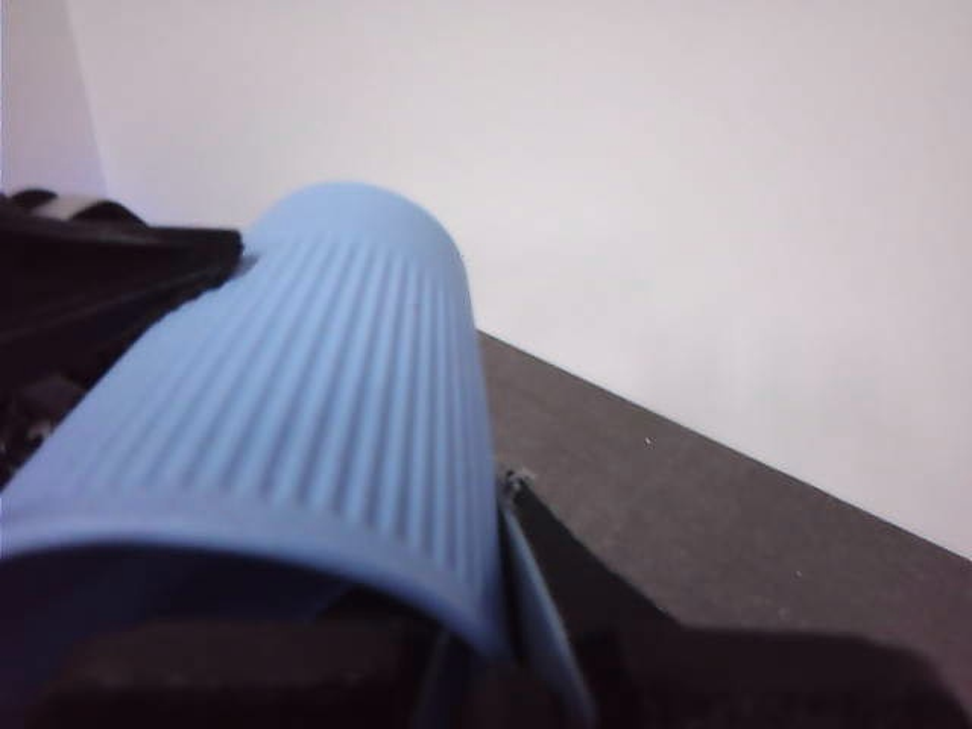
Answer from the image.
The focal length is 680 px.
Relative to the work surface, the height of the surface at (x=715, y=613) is zero inches.
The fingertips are sixteen inches off the work surface.
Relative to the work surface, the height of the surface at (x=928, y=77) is sixteen inches.
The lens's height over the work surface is twenty inches.
